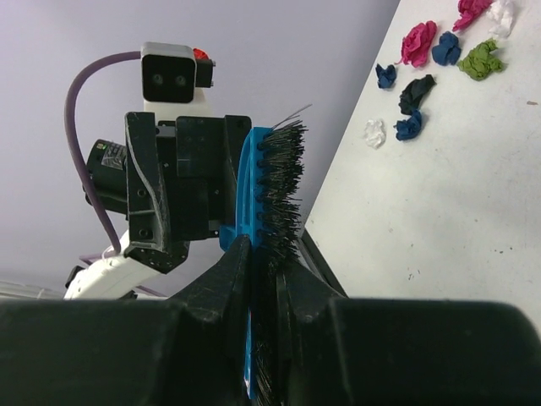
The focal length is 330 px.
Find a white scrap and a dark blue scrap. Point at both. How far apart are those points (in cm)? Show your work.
White scrap: at (374, 137), depth ≈ 58.3 cm
Dark blue scrap: at (445, 52), depth ≈ 46.3 cm
Gap across the image ≈ 11.5 cm
Depth gap = 58.3 − 46.3 = 12.0 cm
Straight-line distance = √(gap across the image² + depth gap²) = √(11.5² + 12.0²) = 16.6 cm
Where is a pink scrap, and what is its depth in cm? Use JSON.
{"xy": [416, 42], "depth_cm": 51.6}
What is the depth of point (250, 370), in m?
0.118
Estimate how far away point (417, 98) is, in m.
0.503
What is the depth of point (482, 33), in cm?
42.8
